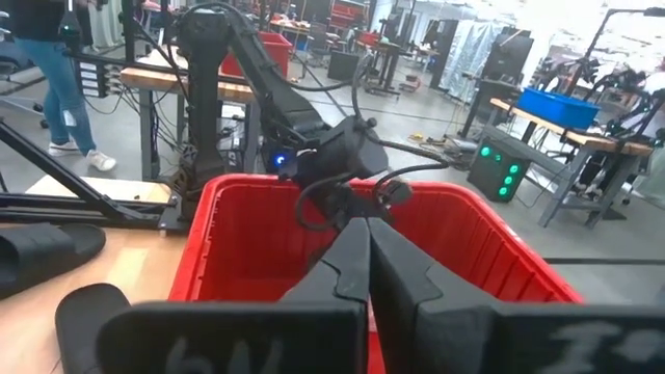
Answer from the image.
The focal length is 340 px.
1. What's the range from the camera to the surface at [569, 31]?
Looks like 3.998 meters.
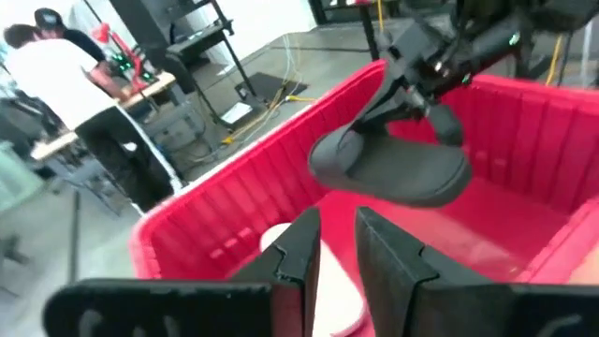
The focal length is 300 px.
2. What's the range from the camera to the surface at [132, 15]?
Looks like 3.160 meters.
